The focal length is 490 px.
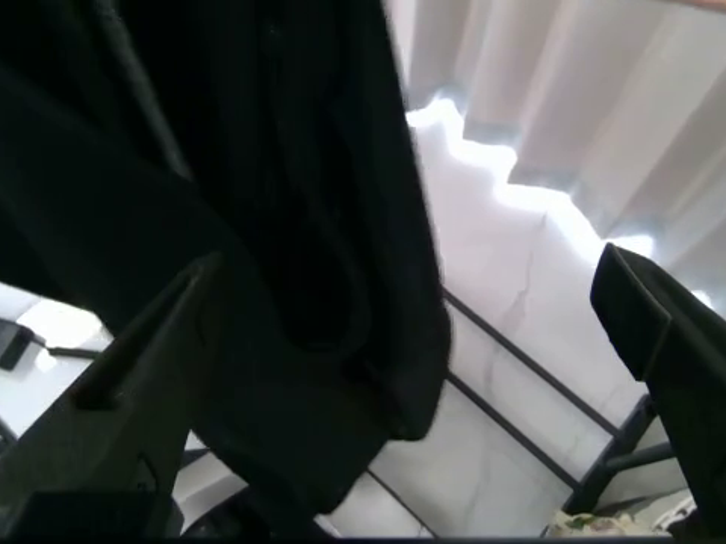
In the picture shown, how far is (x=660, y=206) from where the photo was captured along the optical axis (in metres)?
1.180

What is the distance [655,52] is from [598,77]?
0.128 metres

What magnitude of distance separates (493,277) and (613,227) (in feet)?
1.145

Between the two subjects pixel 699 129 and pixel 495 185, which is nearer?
pixel 699 129

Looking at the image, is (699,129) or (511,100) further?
(511,100)

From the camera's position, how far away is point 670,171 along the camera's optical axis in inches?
42.46

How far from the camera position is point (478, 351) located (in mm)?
1079

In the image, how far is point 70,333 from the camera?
3.623 ft

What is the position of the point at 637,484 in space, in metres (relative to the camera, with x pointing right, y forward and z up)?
(0.528, 0.918, -0.409)

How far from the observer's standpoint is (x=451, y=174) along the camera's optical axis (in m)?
1.301

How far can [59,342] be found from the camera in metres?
1.095

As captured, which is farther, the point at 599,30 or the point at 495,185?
the point at 495,185

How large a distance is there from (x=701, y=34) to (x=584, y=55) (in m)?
0.232

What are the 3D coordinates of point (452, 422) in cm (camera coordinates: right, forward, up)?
(18.6, 100.9, -31.1)

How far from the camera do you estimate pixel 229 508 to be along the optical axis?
0.719 metres

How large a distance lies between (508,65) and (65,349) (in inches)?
50.08

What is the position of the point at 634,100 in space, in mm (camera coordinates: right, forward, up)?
(610, 1075, 387)

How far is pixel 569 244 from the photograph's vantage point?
119.7 cm

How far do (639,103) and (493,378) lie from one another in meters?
0.695

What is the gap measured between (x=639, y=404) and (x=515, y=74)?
0.867 m

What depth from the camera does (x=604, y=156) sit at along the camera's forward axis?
122.9 centimetres
